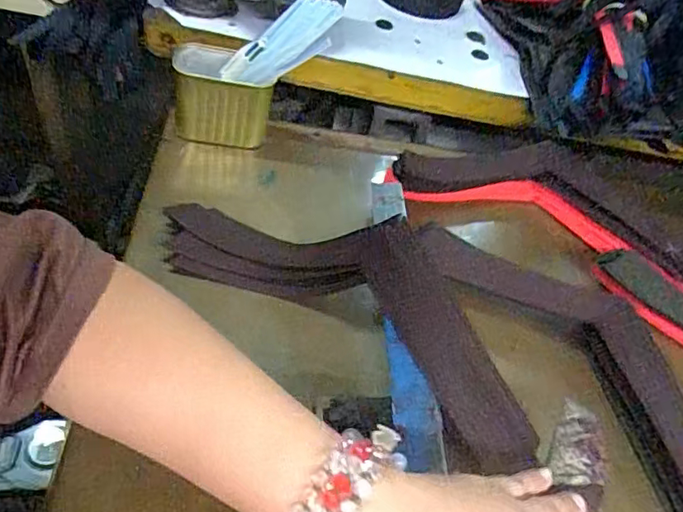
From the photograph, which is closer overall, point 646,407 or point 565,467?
point 565,467

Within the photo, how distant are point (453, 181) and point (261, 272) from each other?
0.225 m

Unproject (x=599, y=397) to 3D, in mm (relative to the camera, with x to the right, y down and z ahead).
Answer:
(204, 112, 457)

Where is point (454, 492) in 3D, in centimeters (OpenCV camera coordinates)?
(5.0, 10.6, 25.5)

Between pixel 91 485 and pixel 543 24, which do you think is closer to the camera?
pixel 91 485

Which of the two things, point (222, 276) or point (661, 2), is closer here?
point (222, 276)

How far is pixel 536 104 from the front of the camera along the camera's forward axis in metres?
0.640

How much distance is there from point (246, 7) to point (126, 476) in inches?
22.79

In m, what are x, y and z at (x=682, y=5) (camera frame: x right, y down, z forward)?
(0.363, -0.268, 0.622)

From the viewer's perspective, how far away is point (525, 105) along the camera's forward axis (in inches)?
25.34

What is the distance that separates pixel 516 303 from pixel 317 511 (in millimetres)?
316

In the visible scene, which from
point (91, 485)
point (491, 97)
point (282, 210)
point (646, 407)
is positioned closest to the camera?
point (91, 485)

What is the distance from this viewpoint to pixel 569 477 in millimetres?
337

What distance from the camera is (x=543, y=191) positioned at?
59.8 centimetres

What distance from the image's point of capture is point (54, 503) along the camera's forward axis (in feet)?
1.076

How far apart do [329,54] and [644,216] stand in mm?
363

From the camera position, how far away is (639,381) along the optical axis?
0.465 meters

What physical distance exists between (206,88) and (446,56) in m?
0.282

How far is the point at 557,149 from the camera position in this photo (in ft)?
1.956

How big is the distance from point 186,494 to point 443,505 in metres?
0.184

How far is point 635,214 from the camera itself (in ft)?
1.922

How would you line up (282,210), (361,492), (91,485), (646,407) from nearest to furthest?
(361,492) → (91,485) → (646,407) → (282,210)

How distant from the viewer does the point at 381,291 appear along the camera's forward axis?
0.452 meters
